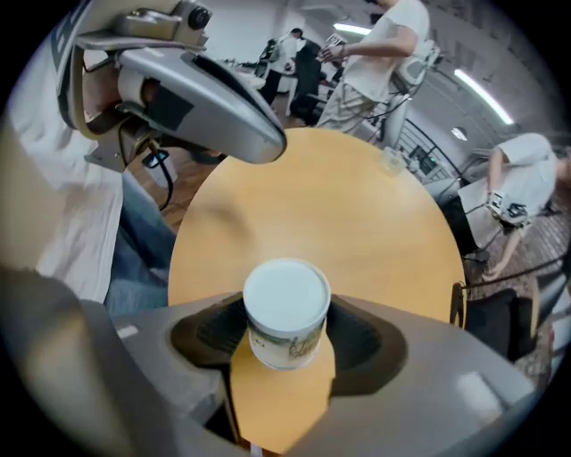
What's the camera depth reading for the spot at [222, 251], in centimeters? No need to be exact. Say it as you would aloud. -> Eighteen centimetres
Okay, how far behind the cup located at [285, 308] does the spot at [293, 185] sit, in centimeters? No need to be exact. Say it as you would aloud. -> Nineteen centimetres
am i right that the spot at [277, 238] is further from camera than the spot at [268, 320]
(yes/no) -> Yes
